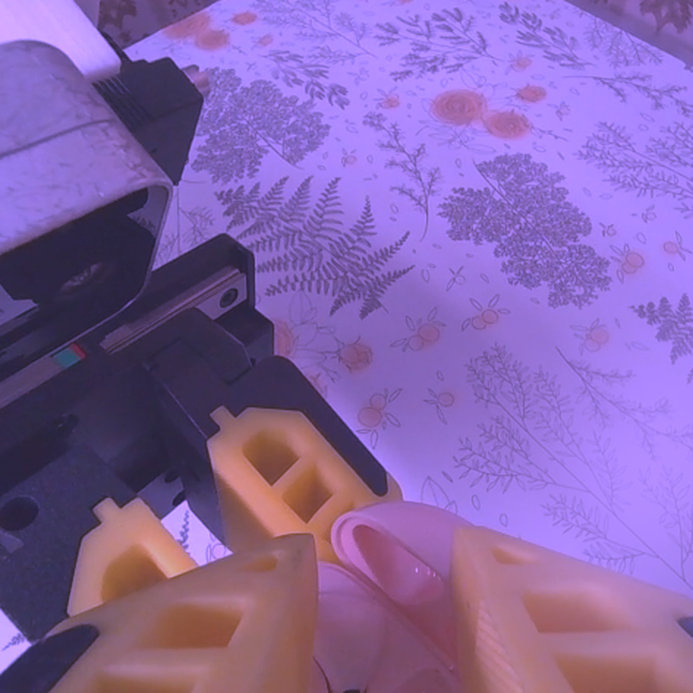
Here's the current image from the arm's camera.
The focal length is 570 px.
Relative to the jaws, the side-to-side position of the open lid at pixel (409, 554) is 0.5 cm to the right.
